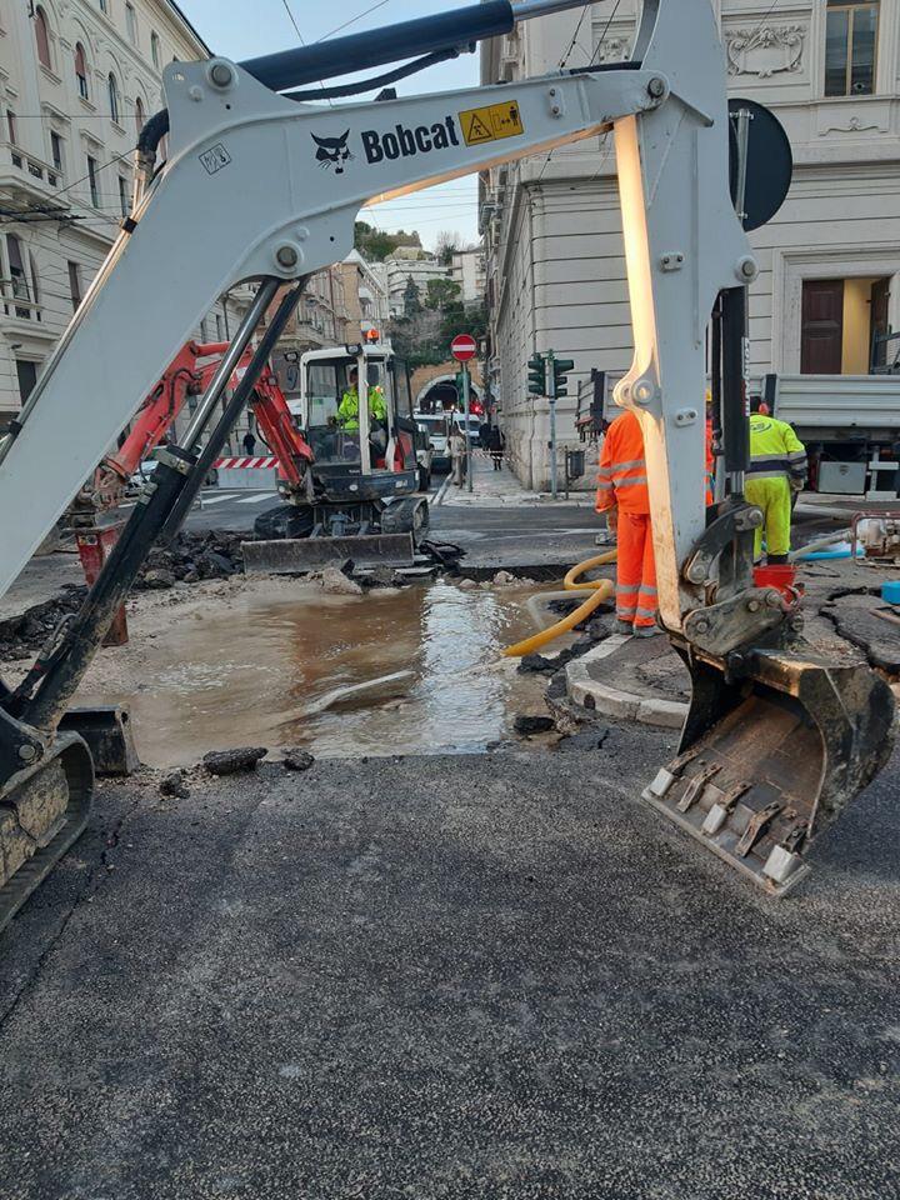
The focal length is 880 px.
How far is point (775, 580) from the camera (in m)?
6.250
